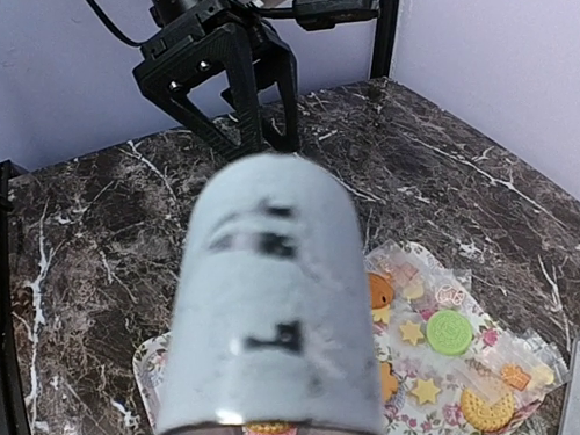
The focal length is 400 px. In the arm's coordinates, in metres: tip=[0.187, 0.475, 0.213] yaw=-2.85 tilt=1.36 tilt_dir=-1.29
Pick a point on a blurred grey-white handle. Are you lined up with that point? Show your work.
Blurred grey-white handle: at (269, 305)
Where the gripper would land, going straight down: (270, 390)
Offset right in the picture ≈ -0.002 m
Offset up in the picture ≈ -0.003 m
Picture right, in the arm's axes = (cos(yaw), sin(yaw)) = (cos(-2.85), sin(-2.85)) = (-0.958, -0.287)
Picture up, in the arm's axes = (-sin(yaw), cos(yaw)) = (0.287, -0.958)
Move = offset right · picture right + offset up · picture up = -0.002 · (-0.958, -0.287) + (-0.003) · (0.287, -0.958) = (0.001, 0.003) m
Target = tip + move = (0.187, 0.475) + (0.001, 0.003) = (0.188, 0.478) m
Distance to move = √(0.001² + 0.003²) = 0.003 m
Lined up (within 0.02 m)? 0.003 < 0.02, so yes
